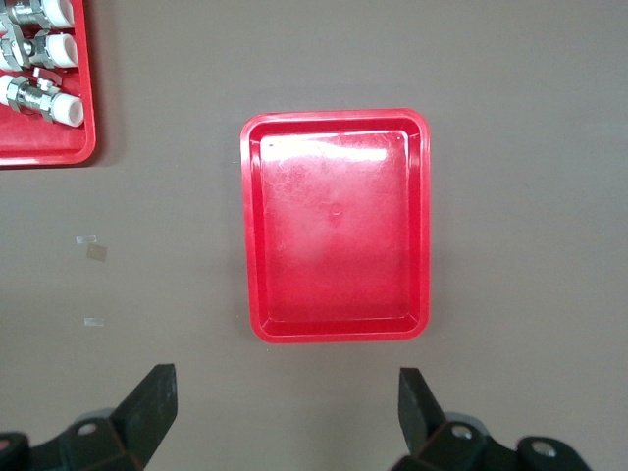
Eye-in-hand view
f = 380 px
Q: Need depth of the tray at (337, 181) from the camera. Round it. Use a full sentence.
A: The tray at (337, 181) is at a depth of 56cm.
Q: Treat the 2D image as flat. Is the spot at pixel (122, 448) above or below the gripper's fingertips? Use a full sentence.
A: The spot at pixel (122, 448) appears below the gripper's fingertips in the 2D image.
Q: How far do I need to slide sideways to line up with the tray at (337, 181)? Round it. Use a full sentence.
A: Relative to the jaws, the side-to-side position of the tray at (337, 181) is 4cm right.
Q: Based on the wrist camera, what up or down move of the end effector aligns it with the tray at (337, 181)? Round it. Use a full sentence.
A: Aligning the fingers with the tray at (337, 181), as seen in the wrist camera, takes a vertical move of 10cm up.
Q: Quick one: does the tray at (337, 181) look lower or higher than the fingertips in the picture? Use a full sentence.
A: The tray at (337, 181) is higher in the picture.
